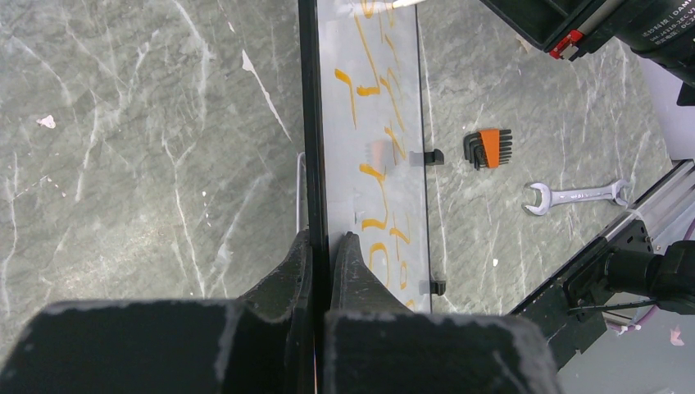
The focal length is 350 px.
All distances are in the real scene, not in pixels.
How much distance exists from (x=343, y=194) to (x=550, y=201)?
0.460m

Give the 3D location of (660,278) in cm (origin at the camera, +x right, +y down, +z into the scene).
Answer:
(40.9, 10.3, 45.6)

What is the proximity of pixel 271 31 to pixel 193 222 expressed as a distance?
0.684ft

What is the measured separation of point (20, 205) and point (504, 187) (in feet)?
1.697

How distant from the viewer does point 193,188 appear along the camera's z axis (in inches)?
13.17

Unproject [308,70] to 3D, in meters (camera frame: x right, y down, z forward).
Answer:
(-0.013, -0.045, 0.124)

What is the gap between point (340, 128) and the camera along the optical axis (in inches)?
5.70

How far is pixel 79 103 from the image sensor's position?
0.302 m

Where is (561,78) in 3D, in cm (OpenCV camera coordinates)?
(31.9, -17.9, 51.9)

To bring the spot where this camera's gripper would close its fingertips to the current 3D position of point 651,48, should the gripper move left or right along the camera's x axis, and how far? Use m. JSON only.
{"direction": "right", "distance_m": 0.200}

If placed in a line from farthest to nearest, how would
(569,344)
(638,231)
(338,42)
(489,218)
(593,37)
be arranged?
(638,231) → (569,344) → (489,218) → (593,37) → (338,42)

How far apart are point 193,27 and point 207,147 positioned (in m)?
0.115

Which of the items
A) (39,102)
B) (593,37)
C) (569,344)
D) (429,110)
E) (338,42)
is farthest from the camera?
(569,344)

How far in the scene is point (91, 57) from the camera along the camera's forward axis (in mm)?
306

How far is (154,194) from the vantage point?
323 mm

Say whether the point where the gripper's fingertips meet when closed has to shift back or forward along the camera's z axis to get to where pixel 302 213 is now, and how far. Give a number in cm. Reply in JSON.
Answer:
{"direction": "forward", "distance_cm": 22.4}

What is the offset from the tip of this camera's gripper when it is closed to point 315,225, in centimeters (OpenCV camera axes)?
(-0.5, -0.8, -2.7)

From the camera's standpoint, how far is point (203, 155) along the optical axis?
0.338 m

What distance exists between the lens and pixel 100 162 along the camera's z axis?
30.8 cm

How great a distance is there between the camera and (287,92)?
0.369 m

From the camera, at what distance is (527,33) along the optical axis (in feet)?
0.770

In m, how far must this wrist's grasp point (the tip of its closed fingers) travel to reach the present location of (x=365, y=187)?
0.034

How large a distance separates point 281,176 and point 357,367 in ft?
1.126

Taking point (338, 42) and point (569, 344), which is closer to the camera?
point (338, 42)

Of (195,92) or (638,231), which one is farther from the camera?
(638,231)

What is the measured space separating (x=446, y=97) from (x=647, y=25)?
0.240 meters

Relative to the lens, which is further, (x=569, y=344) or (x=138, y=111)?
(x=569, y=344)
